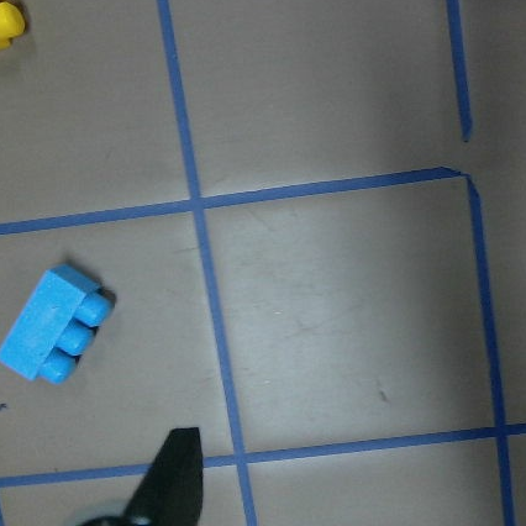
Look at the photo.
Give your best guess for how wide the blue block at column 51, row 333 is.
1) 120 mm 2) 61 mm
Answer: 2
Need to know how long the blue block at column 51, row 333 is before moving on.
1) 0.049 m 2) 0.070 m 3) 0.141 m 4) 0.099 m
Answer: 4
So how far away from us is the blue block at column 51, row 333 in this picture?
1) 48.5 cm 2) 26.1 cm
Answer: 1
